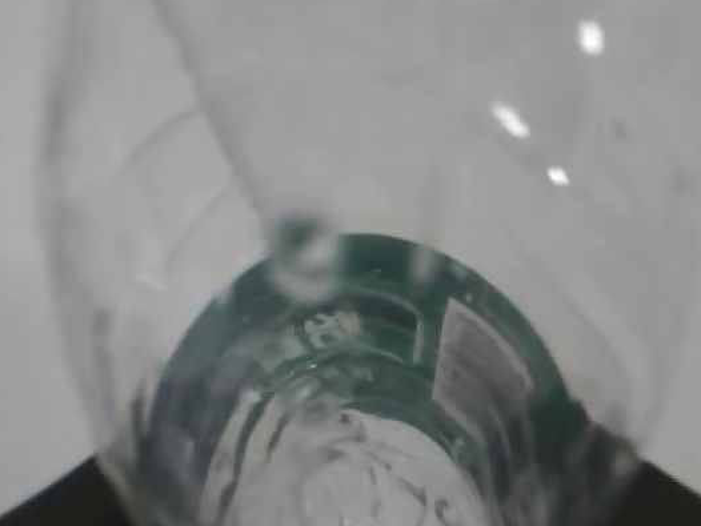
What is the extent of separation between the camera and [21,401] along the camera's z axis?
30.9 cm

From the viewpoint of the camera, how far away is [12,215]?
35.0 cm

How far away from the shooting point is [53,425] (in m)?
0.313

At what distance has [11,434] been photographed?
0.295 metres

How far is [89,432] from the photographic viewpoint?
325mm

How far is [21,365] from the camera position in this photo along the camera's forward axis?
0.321 metres

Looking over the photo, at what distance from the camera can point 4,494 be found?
277 millimetres

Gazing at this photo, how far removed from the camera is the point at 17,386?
312 mm
